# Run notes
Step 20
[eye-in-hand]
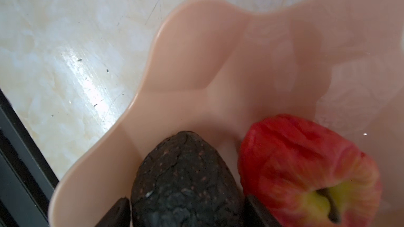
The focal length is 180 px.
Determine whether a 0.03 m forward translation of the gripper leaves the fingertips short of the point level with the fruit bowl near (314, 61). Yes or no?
Yes.
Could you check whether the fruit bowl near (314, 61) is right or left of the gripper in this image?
Right.
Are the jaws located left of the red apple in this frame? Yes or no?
Yes.
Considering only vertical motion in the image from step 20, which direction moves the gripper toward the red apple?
Up.
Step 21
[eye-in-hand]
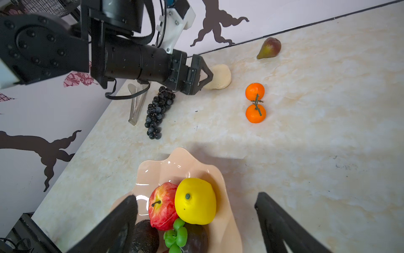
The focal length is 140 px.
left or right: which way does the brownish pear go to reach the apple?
Left.
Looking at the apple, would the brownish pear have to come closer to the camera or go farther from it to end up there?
Closer.
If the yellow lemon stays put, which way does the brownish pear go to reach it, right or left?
Left.
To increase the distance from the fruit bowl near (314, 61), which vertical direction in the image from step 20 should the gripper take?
Down.
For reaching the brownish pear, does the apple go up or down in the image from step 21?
Up.
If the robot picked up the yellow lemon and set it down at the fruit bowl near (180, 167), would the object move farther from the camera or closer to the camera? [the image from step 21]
Farther.
